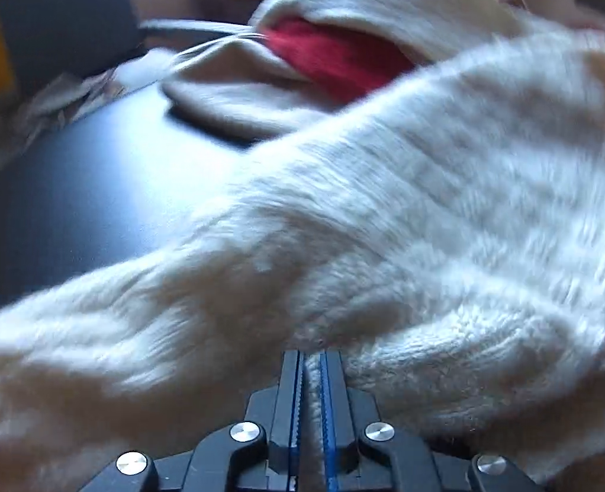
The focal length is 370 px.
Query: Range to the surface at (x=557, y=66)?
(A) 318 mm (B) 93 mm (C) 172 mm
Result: (C)
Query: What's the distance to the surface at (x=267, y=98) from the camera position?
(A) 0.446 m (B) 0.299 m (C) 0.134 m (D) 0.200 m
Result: (B)
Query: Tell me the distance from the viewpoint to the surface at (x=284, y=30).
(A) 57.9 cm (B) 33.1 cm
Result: (B)
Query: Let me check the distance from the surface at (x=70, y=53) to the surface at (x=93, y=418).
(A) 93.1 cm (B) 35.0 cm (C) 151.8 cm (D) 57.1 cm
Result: (A)
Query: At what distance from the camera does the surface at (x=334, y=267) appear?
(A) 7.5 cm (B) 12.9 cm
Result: (B)
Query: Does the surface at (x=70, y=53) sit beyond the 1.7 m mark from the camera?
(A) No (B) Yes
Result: (A)
